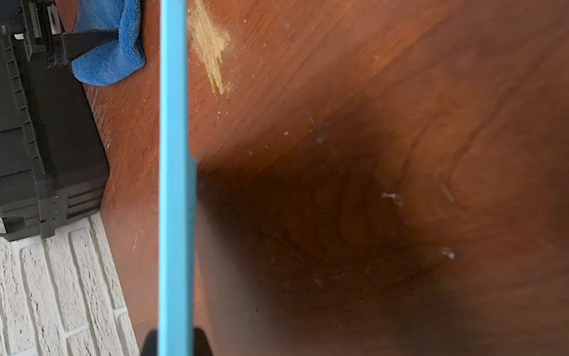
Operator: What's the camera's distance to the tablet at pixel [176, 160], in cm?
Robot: 6.7
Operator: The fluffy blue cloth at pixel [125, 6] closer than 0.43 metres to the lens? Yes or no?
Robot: yes
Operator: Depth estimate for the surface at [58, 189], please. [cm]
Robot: 45.9
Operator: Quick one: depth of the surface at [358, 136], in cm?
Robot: 19.0
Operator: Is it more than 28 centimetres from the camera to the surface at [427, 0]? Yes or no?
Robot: no
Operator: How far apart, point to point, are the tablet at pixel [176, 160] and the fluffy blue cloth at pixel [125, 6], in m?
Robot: 0.305
